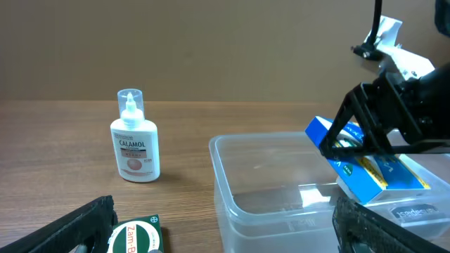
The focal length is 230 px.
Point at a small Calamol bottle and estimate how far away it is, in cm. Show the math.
Pixel: (133, 130)
Edge pixels: (112, 139), (156, 132)
Size in pixels = √((156 - 112)² + (139 - 132)²) = 45 px
Real size ≈ 6.1 cm
Distance = focal length · real size / size in pixels = 230 · 6.1 / 45 = 31.2 cm
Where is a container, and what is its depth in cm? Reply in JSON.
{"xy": [278, 192], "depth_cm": 35.1}
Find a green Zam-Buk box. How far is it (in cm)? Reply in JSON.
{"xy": [136, 236], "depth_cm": 23.7}
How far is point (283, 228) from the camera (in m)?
0.200
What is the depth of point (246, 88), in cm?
63.9
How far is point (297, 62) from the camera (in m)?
0.625
